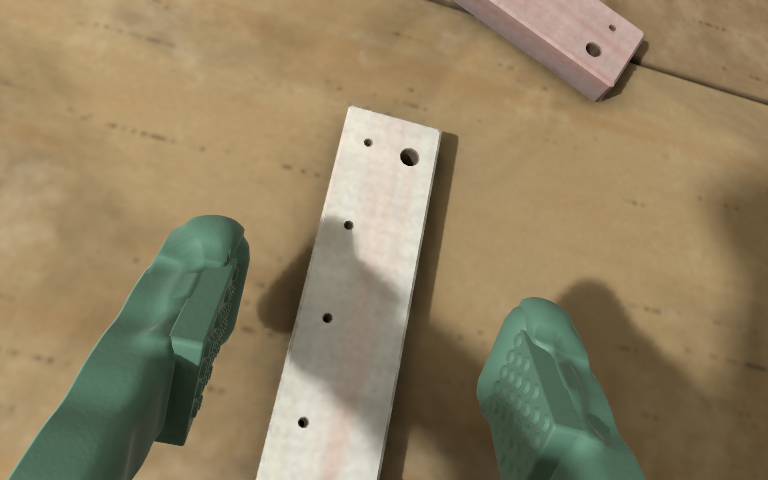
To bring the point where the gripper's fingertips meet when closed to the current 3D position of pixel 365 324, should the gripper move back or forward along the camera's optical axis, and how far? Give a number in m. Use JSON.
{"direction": "forward", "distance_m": 0.019}

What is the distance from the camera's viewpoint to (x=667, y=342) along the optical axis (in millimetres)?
182

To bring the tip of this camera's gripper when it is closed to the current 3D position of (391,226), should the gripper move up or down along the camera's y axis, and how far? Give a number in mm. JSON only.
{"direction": "up", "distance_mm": 21}

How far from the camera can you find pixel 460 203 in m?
0.183

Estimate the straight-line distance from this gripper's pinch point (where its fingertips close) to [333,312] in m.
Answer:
0.021

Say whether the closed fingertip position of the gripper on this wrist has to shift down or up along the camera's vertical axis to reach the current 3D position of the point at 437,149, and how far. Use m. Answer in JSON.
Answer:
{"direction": "up", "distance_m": 0.044}

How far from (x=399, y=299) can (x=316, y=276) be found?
0.073 feet

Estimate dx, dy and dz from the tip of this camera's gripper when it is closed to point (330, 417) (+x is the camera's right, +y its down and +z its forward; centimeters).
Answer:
(-1.0, 2.5, 1.0)

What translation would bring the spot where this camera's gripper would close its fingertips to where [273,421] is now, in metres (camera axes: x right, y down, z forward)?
(-0.023, 0.025, 0.008)

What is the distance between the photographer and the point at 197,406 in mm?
101

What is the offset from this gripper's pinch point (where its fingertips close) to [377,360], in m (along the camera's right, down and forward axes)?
(0.002, 0.013, 0.017)

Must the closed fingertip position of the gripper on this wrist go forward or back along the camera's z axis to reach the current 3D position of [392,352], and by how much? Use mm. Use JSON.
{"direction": "forward", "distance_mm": 18}

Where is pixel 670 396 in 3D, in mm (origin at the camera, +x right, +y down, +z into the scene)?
(83, 45, 176)

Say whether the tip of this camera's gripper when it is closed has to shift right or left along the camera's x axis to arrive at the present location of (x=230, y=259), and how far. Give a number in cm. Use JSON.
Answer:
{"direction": "left", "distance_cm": 2.7}

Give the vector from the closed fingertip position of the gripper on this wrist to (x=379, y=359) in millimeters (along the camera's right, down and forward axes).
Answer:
(2, 12, 17)

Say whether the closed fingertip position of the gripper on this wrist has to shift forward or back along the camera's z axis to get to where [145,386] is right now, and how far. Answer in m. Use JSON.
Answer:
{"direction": "back", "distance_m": 0.049}

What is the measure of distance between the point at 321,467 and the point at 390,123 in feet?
0.307

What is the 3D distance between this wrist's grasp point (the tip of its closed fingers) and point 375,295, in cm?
2.2

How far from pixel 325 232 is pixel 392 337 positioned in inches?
1.27

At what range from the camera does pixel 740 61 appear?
0.225 meters
